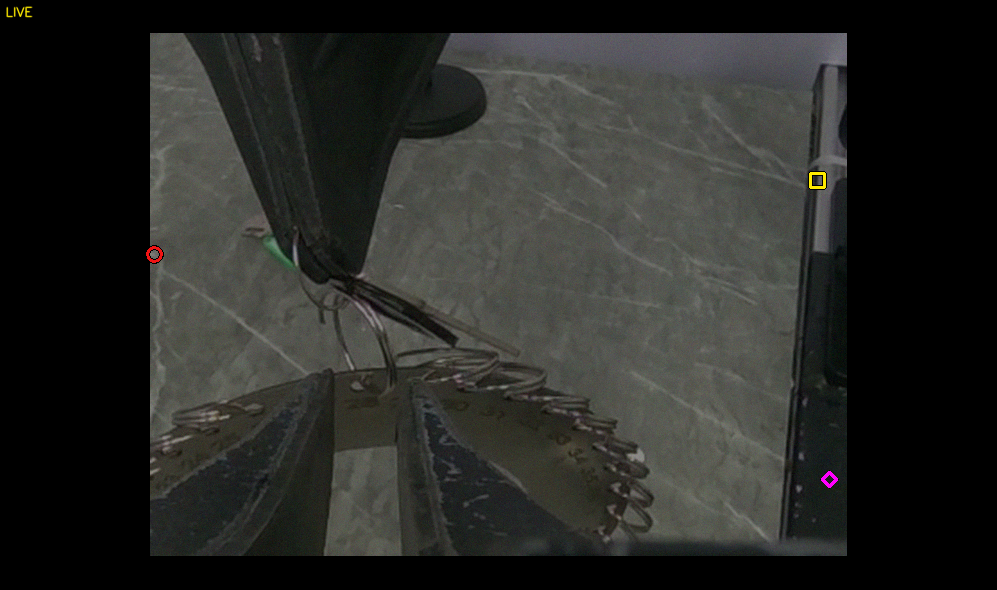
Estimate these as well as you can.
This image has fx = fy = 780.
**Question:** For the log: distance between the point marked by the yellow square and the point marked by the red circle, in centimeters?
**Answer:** roughly 49.3 centimeters

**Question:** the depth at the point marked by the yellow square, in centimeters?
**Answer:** roughly 60.7 centimeters

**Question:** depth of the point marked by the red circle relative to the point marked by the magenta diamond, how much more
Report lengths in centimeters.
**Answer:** roughly 12.6 centimeters

